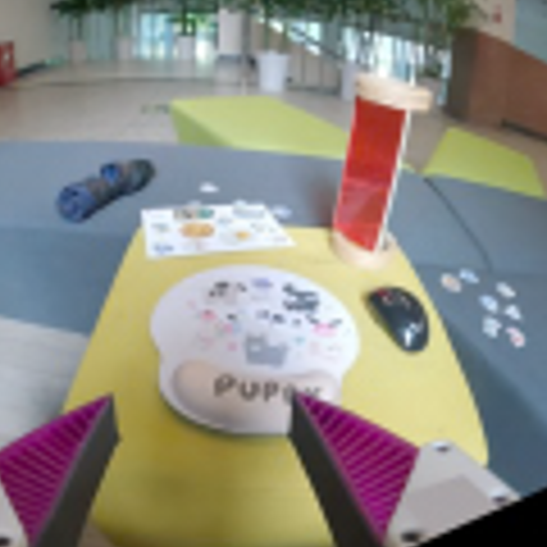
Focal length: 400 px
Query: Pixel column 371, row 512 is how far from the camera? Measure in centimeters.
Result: I'd say 8.1 cm.
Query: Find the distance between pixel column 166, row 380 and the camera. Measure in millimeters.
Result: Close to 223 mm.
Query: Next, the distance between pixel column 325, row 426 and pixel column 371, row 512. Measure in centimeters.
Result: Around 5.0 cm.
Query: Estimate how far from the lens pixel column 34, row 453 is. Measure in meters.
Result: Its depth is about 0.094 m.
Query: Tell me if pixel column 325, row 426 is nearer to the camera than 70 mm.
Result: No.
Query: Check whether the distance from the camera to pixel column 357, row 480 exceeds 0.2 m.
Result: No.
